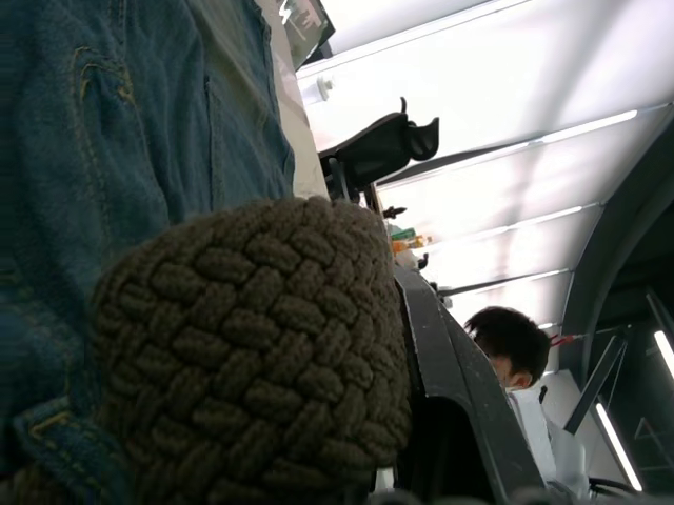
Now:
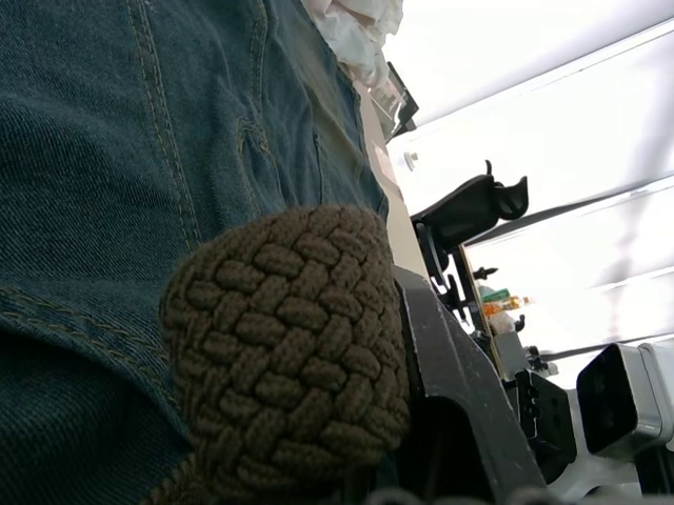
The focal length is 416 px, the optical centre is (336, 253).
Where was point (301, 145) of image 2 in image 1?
[185, 88]
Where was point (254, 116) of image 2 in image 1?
[110, 48]
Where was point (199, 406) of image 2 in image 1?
on the gripper
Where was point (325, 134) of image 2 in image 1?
[221, 75]
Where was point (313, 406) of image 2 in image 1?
on the gripper
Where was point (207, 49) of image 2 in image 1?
out of view
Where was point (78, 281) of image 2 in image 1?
out of view
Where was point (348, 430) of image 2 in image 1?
on the gripper
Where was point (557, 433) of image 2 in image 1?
hidden
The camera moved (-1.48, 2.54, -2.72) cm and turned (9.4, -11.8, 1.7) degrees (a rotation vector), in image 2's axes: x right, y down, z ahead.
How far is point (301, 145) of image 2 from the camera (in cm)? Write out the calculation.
Same point in image 1: (185, 88)
Lens distortion: small
Corrected for the turn = (185, 88) rotated by (-9.4, 11.8, -1.7) degrees = (278, 172)
Disparity in y = 172 - 145 = 27 px
Pixels from centre = 172 - 253 = -81 px
Depth = (focal length × move down - pixels from centre × move ahead) / disparity = (416 × 2.54 - (-81) × (-2.72)) / 27 = (1056.64 - 220.32) / 27 = 836.32 / 27 = 31.0 cm
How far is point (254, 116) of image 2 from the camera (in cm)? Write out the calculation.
Same point in image 1: (110, 48)
Lens distortion: small
Corrected for the turn = (110, 48) rotated by (-9.4, 11.8, -1.7) degrees = (217, 144)
Disparity in x = 217 - 254 = -37 px
Pixels from centre = 217 - 336 = -119 px
Depth = (focal length × move right - pixels from centre × move ahead) / disparity = (416 × (-1.48) - (-119) × (-2.72)) / (-37) = (-615.68 - 323.68) / (-37) = -939.36 / (-37) = 25.4 cm
